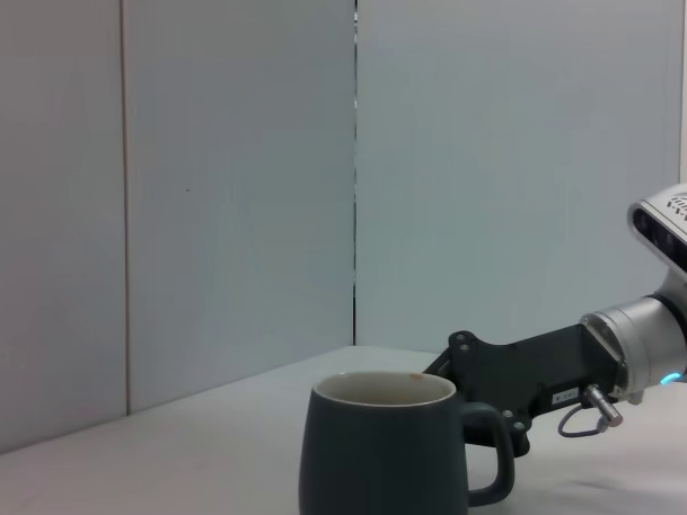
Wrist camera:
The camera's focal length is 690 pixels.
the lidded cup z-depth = can't see any lidded cup
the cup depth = 0.339 m
